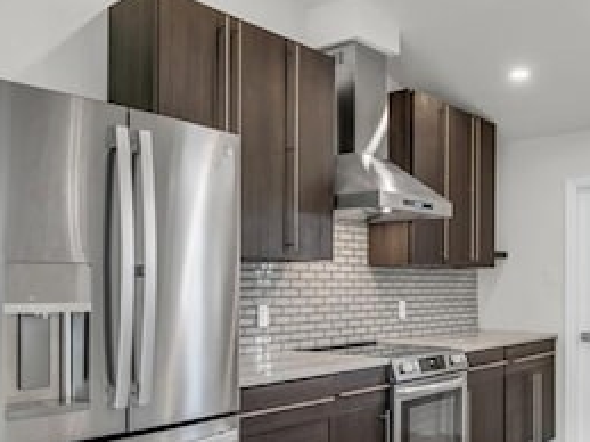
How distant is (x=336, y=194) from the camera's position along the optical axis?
12.6 feet

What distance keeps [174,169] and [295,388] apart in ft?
4.16

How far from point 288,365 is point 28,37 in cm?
188

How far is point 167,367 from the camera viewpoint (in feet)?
6.77

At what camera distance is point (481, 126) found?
17.6ft

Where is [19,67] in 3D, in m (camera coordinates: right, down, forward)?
(-1.16, -0.63, 2.83)

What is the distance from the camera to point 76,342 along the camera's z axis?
1882 mm

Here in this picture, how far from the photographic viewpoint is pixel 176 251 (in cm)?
212

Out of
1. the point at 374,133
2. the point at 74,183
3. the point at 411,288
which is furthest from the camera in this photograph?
the point at 411,288

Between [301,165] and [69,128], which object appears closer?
[69,128]

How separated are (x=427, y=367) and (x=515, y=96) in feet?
7.76

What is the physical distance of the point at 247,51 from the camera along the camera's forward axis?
3352 mm

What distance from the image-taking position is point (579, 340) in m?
5.27

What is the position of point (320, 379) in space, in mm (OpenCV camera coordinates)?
(115, 752, 3064)

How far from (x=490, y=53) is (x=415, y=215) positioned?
124 cm

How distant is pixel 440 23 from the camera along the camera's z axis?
4312 mm

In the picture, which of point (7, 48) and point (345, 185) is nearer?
point (7, 48)

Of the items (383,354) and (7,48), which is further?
(383,354)

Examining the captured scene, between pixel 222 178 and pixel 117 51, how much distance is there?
1.19 m

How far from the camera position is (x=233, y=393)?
2.28 meters

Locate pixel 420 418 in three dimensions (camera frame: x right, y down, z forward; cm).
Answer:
(70, 111, 364)

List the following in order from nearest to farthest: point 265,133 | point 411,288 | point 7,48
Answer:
point 7,48 → point 265,133 → point 411,288

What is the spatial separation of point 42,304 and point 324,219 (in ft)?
7.05
